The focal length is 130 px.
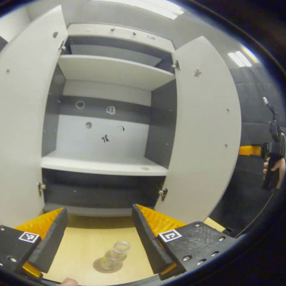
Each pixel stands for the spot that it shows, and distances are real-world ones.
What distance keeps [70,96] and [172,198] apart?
0.743 meters

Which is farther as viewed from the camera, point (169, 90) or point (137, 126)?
point (137, 126)

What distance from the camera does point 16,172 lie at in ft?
0.557

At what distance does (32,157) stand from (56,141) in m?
0.354

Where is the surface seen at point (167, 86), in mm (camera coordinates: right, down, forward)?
(148, -316, 590)

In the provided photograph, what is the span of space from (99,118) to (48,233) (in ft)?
2.175

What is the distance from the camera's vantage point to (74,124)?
59.8 centimetres

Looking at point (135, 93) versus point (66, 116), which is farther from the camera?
point (135, 93)

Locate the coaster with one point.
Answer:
[99,267]

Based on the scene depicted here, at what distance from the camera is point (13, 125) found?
152mm

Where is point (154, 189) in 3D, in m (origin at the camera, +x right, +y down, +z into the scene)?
(0.068, 0.249, 0.583)

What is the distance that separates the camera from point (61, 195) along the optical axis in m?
0.460

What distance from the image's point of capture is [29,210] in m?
0.210

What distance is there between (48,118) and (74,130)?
214 mm

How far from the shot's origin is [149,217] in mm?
114

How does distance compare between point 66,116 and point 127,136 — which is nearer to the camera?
point 66,116

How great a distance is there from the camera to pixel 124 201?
545 mm

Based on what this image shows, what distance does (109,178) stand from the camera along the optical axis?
0.704 metres
